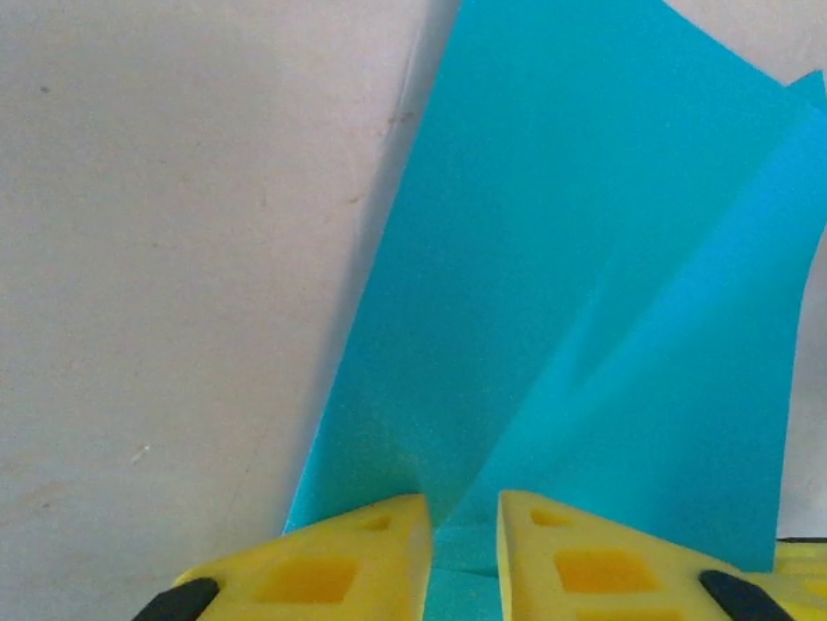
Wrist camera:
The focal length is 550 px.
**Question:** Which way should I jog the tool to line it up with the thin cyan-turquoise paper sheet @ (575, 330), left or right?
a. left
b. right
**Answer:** b

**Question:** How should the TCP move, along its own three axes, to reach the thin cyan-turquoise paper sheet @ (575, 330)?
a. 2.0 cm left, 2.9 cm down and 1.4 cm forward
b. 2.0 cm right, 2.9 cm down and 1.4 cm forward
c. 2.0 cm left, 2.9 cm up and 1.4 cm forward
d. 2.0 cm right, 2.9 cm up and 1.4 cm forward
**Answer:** d

